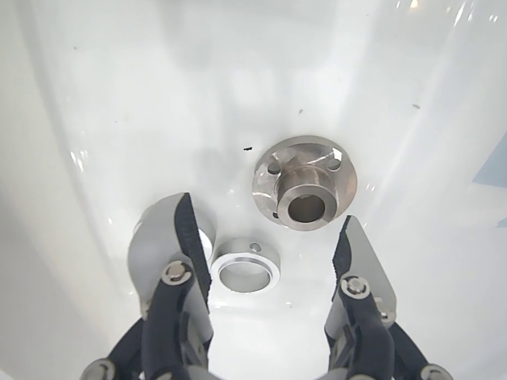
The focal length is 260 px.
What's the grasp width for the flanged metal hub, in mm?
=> 55 millimetres
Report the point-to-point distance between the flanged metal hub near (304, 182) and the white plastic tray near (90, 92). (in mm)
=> 108 millimetres
